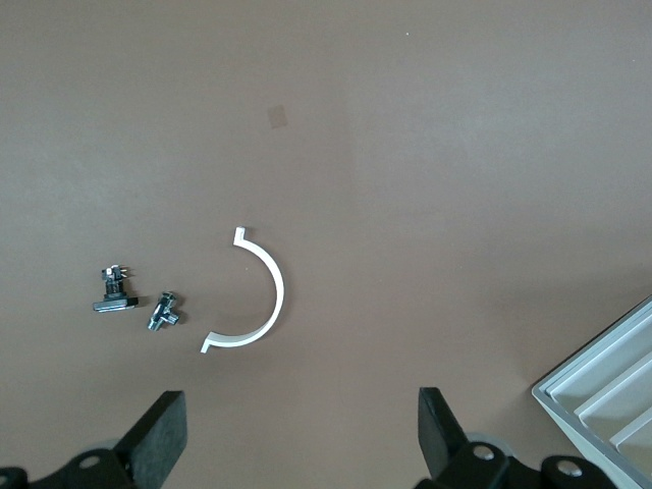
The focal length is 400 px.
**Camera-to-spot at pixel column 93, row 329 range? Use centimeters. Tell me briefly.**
Close to 58.9 cm.

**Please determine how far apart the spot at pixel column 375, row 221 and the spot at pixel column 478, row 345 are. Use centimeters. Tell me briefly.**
24.8 cm

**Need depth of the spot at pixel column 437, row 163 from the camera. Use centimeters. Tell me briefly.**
Close to 56.6 cm.

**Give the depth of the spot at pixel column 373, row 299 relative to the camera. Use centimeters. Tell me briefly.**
It's roughly 58.9 cm from the lens.

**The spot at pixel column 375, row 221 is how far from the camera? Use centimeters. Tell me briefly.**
Estimated at 57.5 cm.

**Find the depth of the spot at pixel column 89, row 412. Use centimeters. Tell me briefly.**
Roughly 60.4 cm.

